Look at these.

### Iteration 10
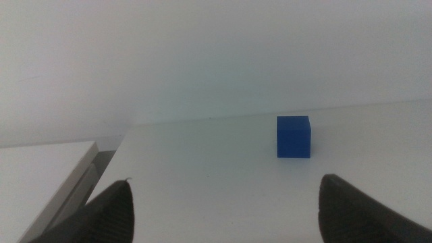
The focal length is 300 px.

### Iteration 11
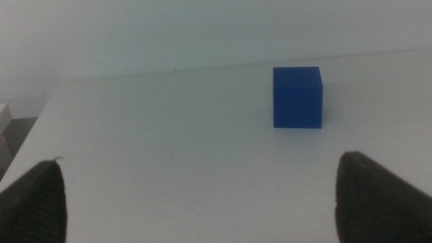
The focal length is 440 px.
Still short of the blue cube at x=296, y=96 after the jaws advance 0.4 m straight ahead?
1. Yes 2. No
2
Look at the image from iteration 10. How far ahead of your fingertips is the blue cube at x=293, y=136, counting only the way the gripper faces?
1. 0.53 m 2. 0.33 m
2
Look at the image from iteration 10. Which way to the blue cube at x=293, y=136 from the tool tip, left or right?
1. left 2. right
2
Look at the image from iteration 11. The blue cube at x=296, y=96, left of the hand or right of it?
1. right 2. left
1
